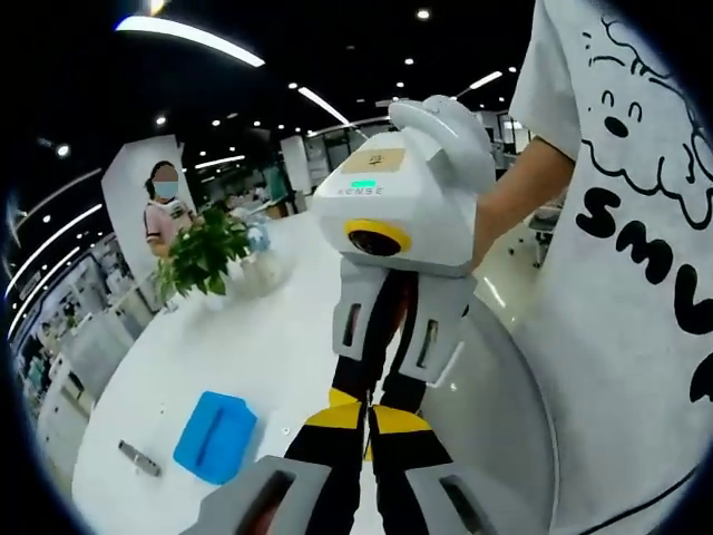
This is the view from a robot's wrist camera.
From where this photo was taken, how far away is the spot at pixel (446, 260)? That's 9.9 cm.
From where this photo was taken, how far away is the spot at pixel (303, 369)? That's 44.4 cm.
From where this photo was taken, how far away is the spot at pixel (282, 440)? That's 31.4 cm.
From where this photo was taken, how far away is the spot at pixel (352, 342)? That's 14.4 cm.
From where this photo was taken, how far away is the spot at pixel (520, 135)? That's 323.3 cm.
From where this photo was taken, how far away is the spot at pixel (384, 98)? That's 368.9 cm.
